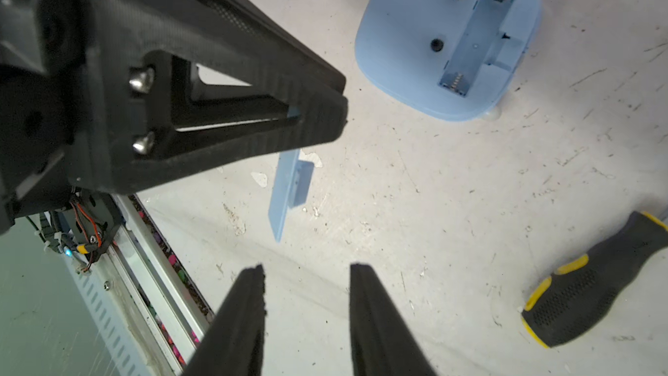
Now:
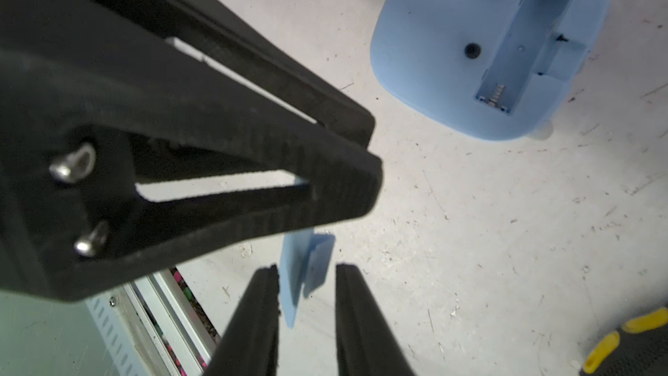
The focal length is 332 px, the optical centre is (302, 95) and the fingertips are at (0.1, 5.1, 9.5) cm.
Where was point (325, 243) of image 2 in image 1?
[308, 167]
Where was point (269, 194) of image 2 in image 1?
[268, 123]
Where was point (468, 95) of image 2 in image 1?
[433, 82]
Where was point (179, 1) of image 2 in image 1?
out of view
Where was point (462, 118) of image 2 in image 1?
[429, 101]
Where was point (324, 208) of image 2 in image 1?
[307, 131]
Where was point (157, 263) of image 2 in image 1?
[188, 168]
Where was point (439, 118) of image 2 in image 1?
[411, 103]
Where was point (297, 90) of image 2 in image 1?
[290, 53]
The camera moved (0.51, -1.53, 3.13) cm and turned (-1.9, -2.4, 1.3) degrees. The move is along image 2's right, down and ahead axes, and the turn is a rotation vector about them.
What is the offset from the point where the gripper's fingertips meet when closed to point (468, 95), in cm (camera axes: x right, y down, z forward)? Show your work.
Match in image 1: (433, 82)
Lens distortion: small
Corrected for the turn = (433, 82) rotated by (1.9, 2.4, -1.3) degrees = (449, 67)
Shift in y = 67 − 95 = -28 px
Pixels from centre = 67 − 95 = -28 px
Depth = (focal length × move down − pixels from centre × move ahead) ÷ shift = (332 × (-1.53) − (-28) × 3.13) ÷ (-28) = (-507.96 − (-87.64)) ÷ (-28) = -420.32 ÷ (-28) = 15.0 cm
Right of the camera = (x − centre x) × depth ÷ focal length = (468 − 302) × 15.0 ÷ 332 = 7.5 cm
Down from the camera = (y − centre y) × depth ÷ focal length = (95 − 95) × 15.0 ÷ 332 = 0.0 cm
Offset = (right, down, depth) − fingertips = (7.5, 0.0, 15.0) − (0.1, 5.1, 9.5) = (7.4, -5.1, 5.5) cm
If I closed now, would that point be between the fingertips? no
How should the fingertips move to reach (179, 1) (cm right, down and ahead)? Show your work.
Match in image 1: out of view, so can't triangulate
Estimated depth ≈ 8.0 cm
Right of the camera ≈ -3.0 cm
Down from the camera ≈ -2.1 cm
Offset = (right, down, depth) − fingertips = (-3.0, -2.1, 8.0) − (0.1, 5.1, 9.5) = (-3.1, -7.2, -1.5) cm
If I closed now, would that point be between the fingertips? no
